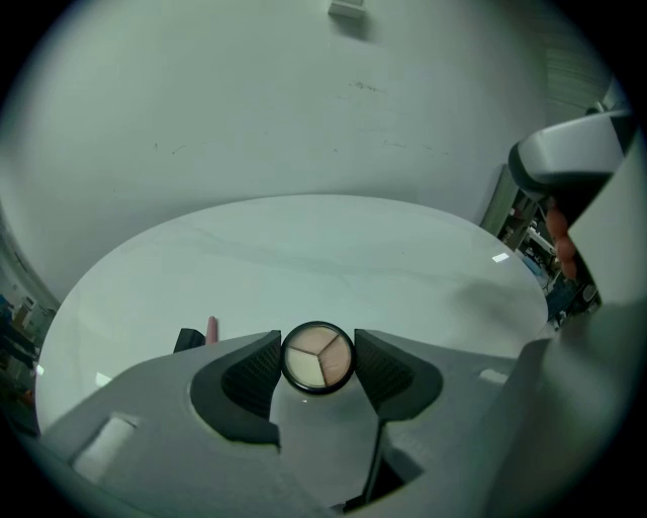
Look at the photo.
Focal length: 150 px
Is it the round black compact at pixel (317, 358) or the stick at pixel (212, 329) that's farther from the camera?
stick
Is it the surface at (267, 200) or the surface at (249, 244) that's farther from the camera?
surface at (267, 200)
Is it the surface at (195, 251) or the surface at (264, 303) that's farther from the camera?
surface at (195, 251)
Is it the surface at (296, 358) or the surface at (372, 179) that's farther from the camera?
surface at (372, 179)
